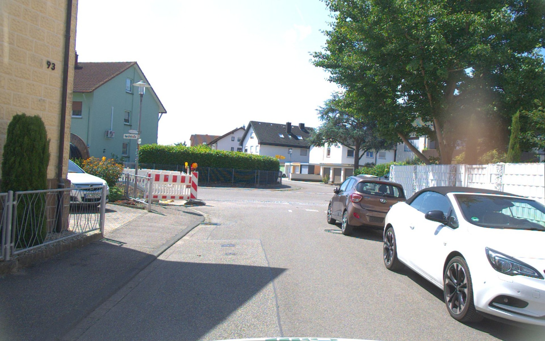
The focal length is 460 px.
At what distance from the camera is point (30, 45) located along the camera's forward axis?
7.95 m

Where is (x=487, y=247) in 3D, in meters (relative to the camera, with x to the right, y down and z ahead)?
(2.26, 0.82, 4.90)

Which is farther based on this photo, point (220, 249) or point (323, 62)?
point (323, 62)

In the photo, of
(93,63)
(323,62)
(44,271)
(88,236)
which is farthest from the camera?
(93,63)

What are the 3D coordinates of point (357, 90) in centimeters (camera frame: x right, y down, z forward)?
(297, -271, 1696)

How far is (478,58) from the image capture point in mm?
13154

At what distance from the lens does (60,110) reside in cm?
868

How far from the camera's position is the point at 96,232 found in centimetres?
925

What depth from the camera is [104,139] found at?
37.9m

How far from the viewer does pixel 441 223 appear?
608 centimetres

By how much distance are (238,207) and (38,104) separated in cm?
1049

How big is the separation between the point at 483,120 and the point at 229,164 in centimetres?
2299

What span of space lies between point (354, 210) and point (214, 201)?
29.3 ft

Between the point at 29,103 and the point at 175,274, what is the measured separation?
4.04 metres

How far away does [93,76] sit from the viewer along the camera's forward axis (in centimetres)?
3895

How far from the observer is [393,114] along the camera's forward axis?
57.7 feet

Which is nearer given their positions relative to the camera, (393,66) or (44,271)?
(44,271)

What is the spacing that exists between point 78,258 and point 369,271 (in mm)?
4534

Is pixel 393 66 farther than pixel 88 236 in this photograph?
Yes

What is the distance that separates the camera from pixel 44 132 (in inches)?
287

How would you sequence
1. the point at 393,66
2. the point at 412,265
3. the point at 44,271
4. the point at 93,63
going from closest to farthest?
the point at 44,271
the point at 412,265
the point at 393,66
the point at 93,63

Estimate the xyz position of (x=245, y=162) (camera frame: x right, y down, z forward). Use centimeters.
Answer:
(-240, -40, 3551)

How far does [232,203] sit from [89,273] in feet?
41.4
